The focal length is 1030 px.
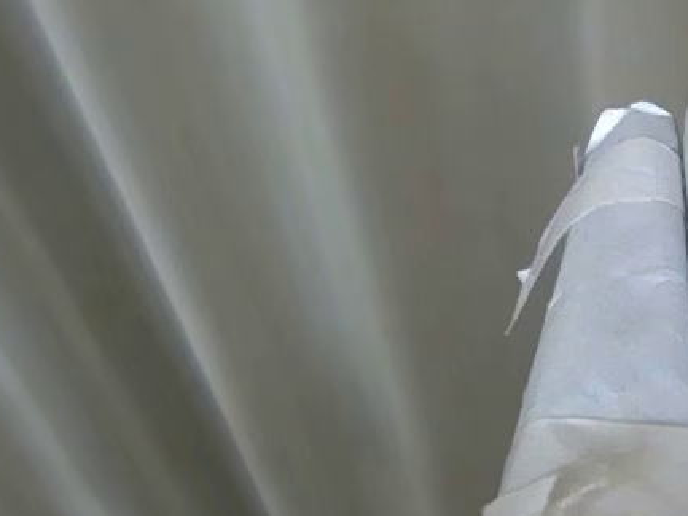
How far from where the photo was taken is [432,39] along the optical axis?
68.3 centimetres

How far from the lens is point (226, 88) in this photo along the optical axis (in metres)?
0.73

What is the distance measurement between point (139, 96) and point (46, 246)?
20.9 cm

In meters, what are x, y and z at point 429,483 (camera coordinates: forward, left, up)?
(0.994, -0.085, -0.213)

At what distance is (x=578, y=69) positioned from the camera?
2.171 feet

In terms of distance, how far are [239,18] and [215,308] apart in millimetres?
267

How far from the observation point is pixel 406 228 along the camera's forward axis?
778 mm

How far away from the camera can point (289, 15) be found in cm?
64.7

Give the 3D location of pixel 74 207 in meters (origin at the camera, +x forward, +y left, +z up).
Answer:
(0.868, 0.201, 0.041)

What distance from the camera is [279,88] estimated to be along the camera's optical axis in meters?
0.70

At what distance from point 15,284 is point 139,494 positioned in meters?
0.29

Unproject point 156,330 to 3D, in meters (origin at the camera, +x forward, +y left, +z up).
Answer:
(0.987, 0.158, -0.063)

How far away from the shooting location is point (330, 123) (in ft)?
2.27

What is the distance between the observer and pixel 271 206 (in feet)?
2.65

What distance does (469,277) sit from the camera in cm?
83.2
